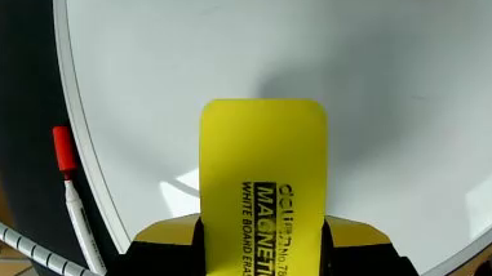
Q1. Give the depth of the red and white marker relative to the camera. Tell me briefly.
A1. The depth is 0.182 metres.

